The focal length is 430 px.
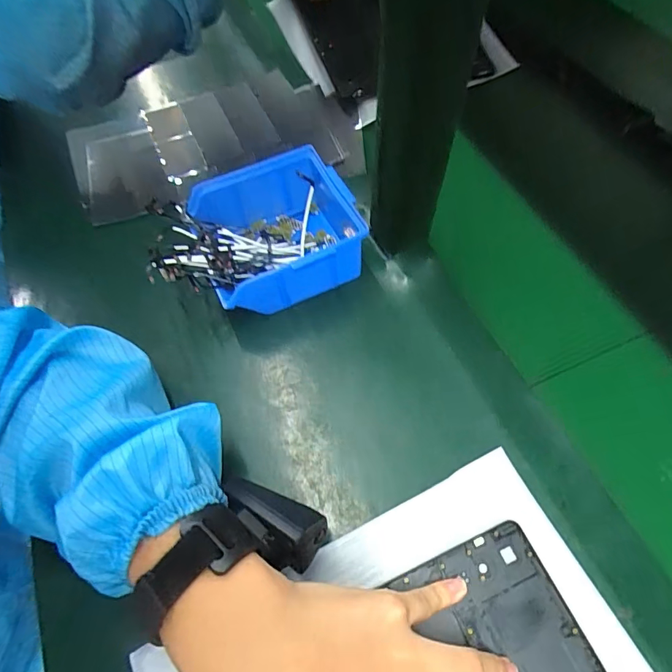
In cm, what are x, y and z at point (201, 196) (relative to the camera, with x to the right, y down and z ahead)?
(-12.5, -12.9, 40.1)

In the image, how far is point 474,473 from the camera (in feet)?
1.040

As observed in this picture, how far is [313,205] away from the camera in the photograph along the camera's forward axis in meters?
0.451

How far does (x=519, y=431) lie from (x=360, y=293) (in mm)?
183

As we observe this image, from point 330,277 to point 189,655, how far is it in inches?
11.07

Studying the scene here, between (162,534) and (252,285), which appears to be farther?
(252,285)

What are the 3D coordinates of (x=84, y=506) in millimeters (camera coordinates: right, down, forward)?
(-126, 86, 217)

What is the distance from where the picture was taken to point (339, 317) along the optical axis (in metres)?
0.409

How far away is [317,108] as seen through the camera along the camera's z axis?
0.558 meters

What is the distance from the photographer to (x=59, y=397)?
0.867ft

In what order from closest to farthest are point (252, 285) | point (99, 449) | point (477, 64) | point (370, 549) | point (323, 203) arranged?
point (99, 449), point (370, 549), point (252, 285), point (323, 203), point (477, 64)

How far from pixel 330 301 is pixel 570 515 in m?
0.256

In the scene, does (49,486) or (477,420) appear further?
(477,420)

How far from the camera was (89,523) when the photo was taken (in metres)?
0.216

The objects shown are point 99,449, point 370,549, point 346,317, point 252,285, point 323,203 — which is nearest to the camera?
point 99,449

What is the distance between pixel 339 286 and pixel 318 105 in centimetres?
28.8

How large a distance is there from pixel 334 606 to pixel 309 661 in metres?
0.027

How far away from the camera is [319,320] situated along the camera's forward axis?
16.04 inches

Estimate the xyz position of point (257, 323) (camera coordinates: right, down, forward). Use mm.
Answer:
(-72, -12, 396)

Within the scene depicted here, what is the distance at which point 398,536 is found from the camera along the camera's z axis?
0.982 ft

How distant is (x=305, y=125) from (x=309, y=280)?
0.309 meters

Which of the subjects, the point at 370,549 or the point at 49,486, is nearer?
the point at 49,486

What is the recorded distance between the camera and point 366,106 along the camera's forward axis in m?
0.518
